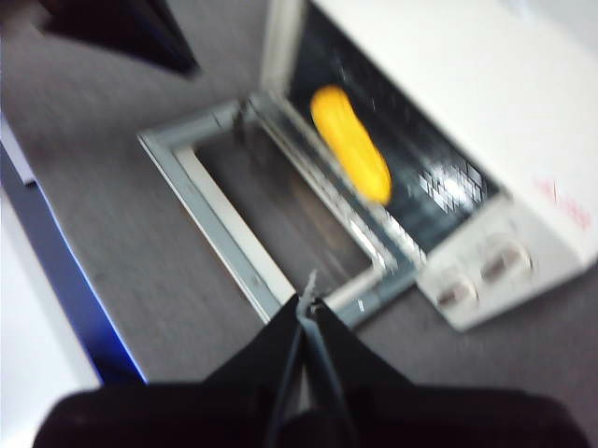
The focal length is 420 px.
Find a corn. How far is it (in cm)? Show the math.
Location: (352, 144)
Edge pixels: (318, 89), (386, 204)
Apparent size = sqrt((386 - 318)^2 + (204 - 89)^2) = 134 px
True size ≈ 13.7 cm
Distance = focal length * true size / apparent size = 420 * 13.7 / 134 = 42.9 cm
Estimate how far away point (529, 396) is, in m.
0.057
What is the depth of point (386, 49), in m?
0.341
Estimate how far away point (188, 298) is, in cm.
42.0
